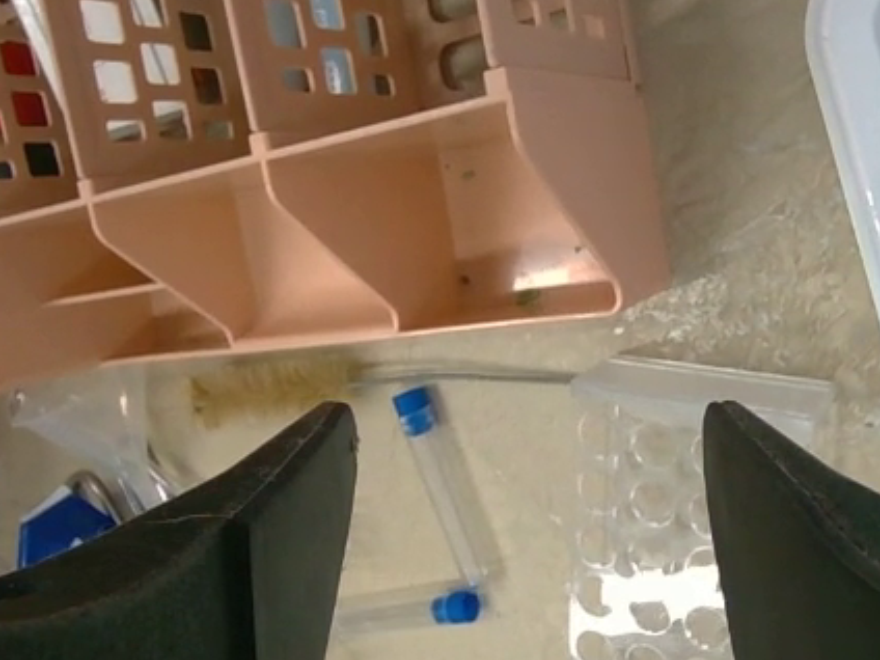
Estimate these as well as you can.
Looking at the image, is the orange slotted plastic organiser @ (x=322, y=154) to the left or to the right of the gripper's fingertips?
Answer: left
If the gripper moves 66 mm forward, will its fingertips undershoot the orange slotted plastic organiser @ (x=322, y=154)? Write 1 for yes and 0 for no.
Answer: 1
